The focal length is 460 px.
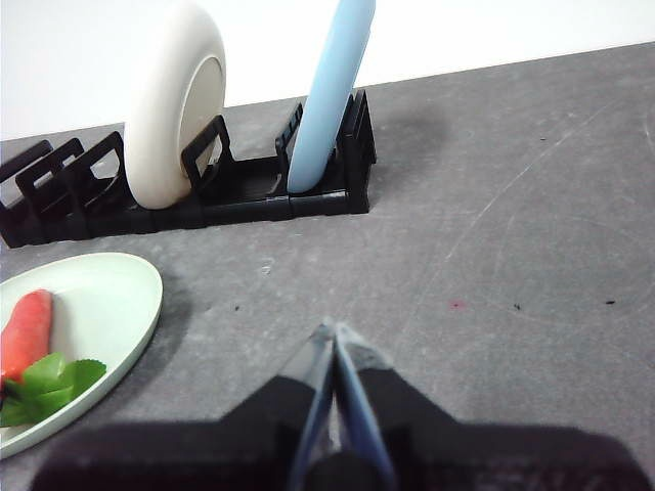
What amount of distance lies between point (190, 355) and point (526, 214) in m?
0.28

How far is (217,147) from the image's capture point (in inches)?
21.24

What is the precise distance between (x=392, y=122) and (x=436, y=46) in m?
0.20

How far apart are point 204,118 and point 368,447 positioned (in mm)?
430

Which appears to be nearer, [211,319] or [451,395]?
[451,395]

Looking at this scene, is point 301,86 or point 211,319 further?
point 301,86

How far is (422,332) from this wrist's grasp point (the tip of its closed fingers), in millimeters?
168

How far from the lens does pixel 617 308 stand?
274 millimetres

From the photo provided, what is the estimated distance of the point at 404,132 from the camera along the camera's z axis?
56.2cm

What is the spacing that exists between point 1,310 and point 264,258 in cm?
22.0

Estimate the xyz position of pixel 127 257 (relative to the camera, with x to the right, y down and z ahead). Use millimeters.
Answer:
(-174, 11, 388)

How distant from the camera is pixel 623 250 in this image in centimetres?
31.3

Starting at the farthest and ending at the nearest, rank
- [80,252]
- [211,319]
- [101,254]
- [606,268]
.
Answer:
[80,252] > [101,254] > [211,319] > [606,268]

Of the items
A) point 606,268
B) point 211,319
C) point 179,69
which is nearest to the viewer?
point 606,268

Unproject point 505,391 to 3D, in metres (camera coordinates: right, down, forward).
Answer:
(0.089, 0.078, 0.245)

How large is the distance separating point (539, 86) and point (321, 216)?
1.188ft

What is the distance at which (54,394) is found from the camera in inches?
10.64

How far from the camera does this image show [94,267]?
15.70 inches

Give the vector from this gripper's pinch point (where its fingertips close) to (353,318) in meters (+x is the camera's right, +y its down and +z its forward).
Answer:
(0.012, 0.025, 0.179)

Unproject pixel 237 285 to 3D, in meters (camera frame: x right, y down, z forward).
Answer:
(-0.078, 0.034, 0.369)

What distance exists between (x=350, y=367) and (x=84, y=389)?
241mm

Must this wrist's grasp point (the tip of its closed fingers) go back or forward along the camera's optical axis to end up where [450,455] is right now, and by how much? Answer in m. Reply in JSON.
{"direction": "back", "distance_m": 0.080}

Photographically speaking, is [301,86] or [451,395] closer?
[451,395]

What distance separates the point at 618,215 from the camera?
346 mm

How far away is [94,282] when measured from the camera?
0.40 meters

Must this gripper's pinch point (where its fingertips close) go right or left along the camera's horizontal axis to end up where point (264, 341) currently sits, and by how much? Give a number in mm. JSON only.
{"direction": "left", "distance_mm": 48}

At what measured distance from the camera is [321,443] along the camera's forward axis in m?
0.11
